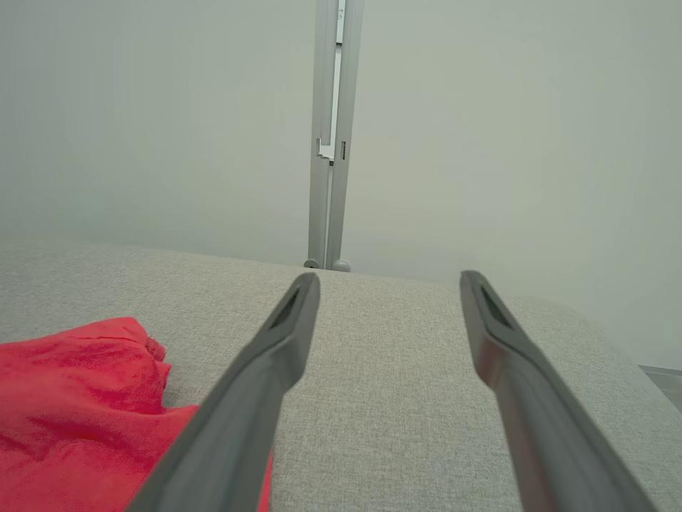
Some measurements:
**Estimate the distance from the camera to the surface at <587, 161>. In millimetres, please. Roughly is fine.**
644

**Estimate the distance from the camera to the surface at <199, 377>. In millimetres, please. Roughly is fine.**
290

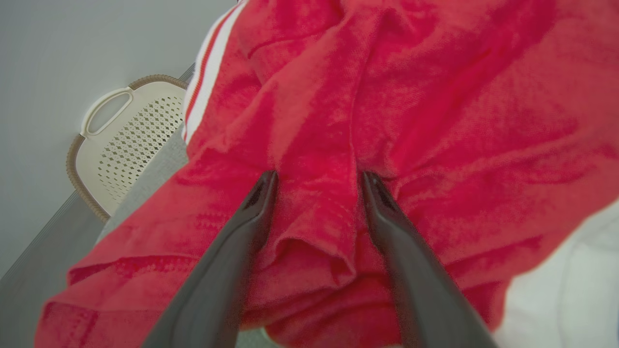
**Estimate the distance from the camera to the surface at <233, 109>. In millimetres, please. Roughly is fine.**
112

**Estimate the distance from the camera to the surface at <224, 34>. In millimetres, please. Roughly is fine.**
109

